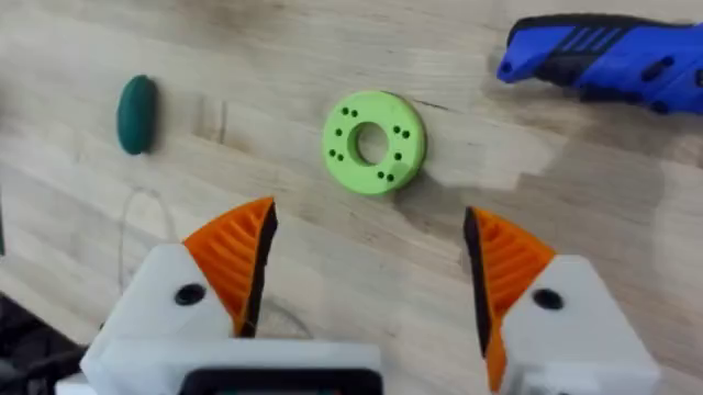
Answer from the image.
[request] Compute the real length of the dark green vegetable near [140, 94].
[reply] approximately 8.6 cm
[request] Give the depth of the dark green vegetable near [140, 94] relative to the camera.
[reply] approximately 43.7 cm
